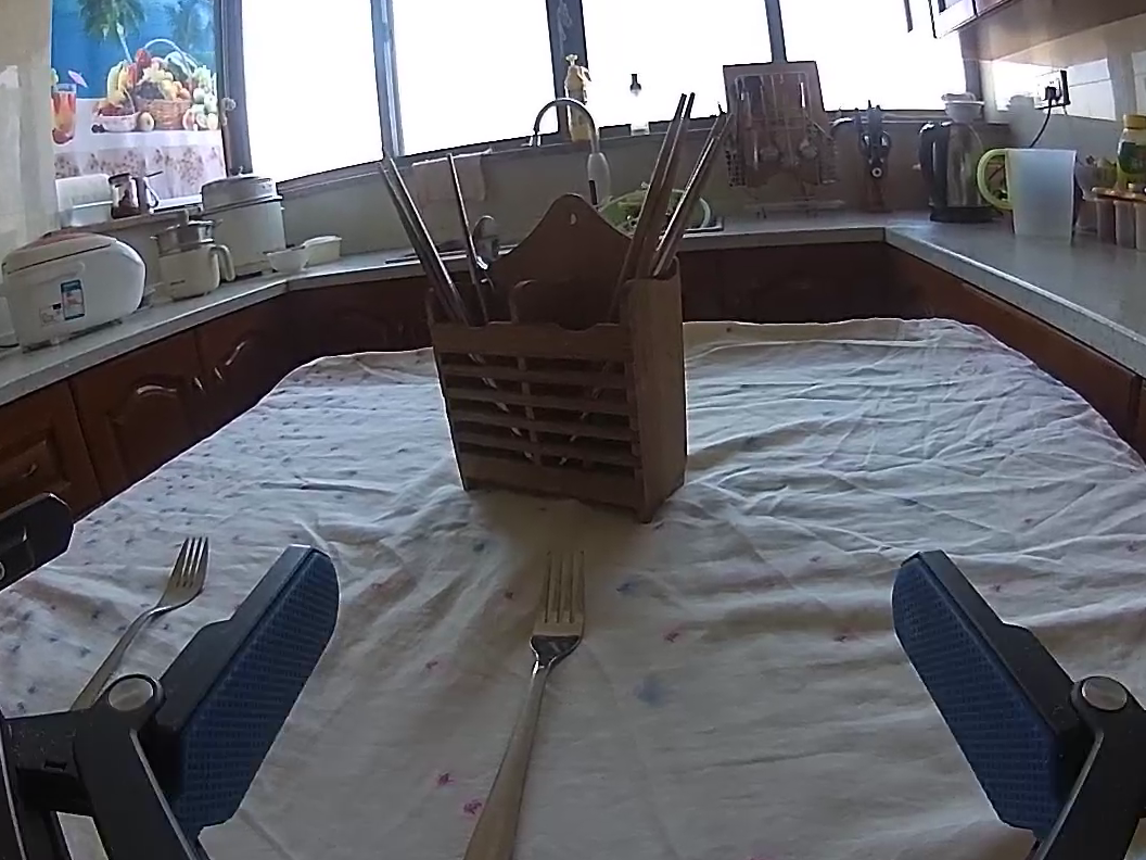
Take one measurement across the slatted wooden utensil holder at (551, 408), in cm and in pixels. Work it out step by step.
Actual size ≈ 15.7 cm
Opposite edges: (448, 422), (685, 391)
Size in pixels = √((685 − 448)² + (422 − 391)²) = 239 px
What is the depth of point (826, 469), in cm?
40.8
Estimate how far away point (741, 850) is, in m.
0.162
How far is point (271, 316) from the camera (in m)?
1.493
